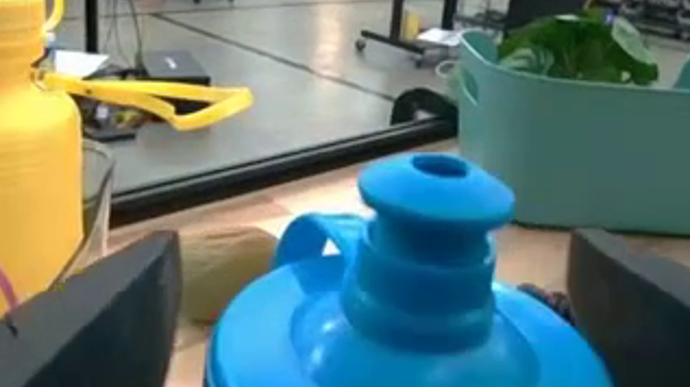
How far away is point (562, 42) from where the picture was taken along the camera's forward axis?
70.5 centimetres

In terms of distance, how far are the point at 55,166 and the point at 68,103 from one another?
0.029 metres

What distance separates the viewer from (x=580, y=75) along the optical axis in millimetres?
711

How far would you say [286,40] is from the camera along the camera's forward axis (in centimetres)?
493.8

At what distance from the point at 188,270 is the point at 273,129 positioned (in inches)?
117.19

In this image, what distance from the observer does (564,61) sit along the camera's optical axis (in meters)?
0.710

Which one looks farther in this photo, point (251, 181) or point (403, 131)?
point (403, 131)

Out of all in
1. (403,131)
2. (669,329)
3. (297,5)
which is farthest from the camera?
(297,5)

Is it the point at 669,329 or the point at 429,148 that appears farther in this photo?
the point at 429,148

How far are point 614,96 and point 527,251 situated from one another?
0.123m

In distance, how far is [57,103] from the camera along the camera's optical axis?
0.908ft

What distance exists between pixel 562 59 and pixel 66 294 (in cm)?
69.4

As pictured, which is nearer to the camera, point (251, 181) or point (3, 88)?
point (3, 88)

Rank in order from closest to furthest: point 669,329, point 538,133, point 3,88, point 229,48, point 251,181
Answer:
point 669,329 → point 3,88 → point 538,133 → point 251,181 → point 229,48

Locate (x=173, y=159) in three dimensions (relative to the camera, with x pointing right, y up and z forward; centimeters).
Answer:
(-70.9, 14.2, 287.4)

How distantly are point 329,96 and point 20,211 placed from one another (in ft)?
11.996

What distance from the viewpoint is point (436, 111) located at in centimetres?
74.2

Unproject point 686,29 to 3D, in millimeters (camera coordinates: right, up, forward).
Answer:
(2929, 1417, 6048)

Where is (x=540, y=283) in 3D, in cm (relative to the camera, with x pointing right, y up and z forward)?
(12.6, -5.7, 46.6)

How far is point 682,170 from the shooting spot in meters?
0.523

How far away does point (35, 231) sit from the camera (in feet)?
0.892

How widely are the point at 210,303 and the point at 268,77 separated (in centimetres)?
380.7

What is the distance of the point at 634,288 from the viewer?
0.299 ft
